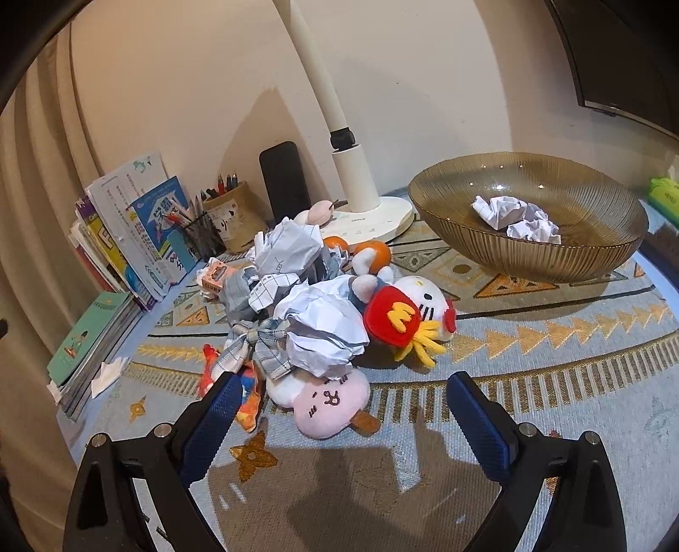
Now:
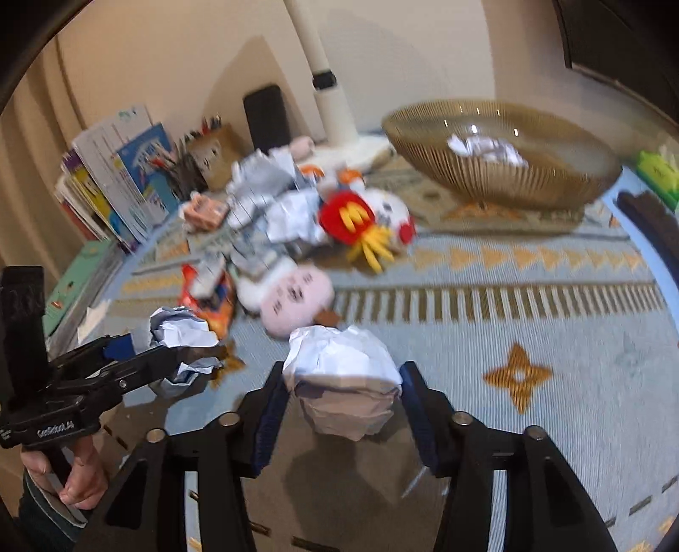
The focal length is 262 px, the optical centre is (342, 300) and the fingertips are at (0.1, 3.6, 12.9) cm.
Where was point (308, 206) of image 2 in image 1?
[339, 294]
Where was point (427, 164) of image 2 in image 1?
[461, 241]
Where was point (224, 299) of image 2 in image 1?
[251, 391]
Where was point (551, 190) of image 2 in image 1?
[586, 264]
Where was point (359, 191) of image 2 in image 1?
[397, 281]
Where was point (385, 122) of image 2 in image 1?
[412, 189]
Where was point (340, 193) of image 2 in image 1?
[382, 290]
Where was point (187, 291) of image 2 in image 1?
[209, 374]
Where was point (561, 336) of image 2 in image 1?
[595, 416]
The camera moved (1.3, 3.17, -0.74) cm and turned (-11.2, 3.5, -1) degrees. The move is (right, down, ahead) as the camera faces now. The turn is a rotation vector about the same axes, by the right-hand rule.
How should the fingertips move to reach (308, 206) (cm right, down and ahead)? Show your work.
Same point in image 1: (339, 294)
Lens distortion: too large to triangulate
Depth by eye ≈ 19.9 cm
Right of the camera ≈ -2.7 cm
Down from the camera ≈ -7.5 cm
From the fingertips = (right, down, depth) - fingertips = (-2.7, -7.5, 19.9) - (0.1, 3.6, 12.9) = (-2.8, -11.1, 7.0) cm
Would the fingertips close on that exact spot? no
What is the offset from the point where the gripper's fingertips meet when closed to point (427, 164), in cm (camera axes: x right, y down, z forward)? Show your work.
Same point in image 1: (461, 241)
Lens distortion: too large to triangulate
Depth by eye ≈ 17.9 cm
Right of the camera ≈ 6.8 cm
Down from the camera ≈ -10.8 cm
From the fingertips = (right, down, depth) - fingertips = (6.8, -10.8, 17.9) - (0.1, 3.6, 12.9) = (6.7, -14.4, 5.0) cm
Would the fingertips close on that exact spot? no
